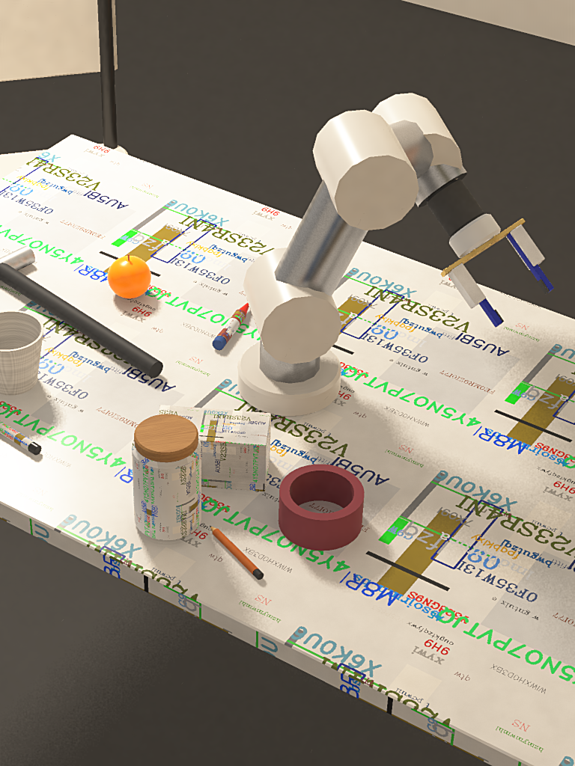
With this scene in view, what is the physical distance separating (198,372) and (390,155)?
1.430 ft

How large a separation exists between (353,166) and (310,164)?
2.338 m

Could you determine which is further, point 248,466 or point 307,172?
point 307,172

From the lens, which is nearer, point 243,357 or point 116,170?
point 243,357

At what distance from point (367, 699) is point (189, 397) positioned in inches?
21.09

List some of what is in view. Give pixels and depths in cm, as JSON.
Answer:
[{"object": "jar", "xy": [167, 476], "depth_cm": 188.8}, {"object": "pen", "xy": [237, 553], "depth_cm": 192.9}]

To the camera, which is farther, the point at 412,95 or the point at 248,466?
the point at 412,95

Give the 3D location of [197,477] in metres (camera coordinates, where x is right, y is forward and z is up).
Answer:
(-0.103, 1.919, -0.109)

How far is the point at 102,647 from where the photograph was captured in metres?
2.923

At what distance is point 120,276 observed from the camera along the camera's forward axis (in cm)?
231.0

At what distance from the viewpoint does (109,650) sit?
291.8cm

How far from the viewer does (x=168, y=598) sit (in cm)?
190.8

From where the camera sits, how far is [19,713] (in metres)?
2.799

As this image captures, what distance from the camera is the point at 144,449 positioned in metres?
1.878

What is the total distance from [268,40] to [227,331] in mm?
2715

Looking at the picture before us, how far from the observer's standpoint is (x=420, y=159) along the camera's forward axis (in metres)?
2.113

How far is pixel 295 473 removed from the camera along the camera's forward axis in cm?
198.3

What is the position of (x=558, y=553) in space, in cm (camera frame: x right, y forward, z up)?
(31.7, 195.7, -19.9)
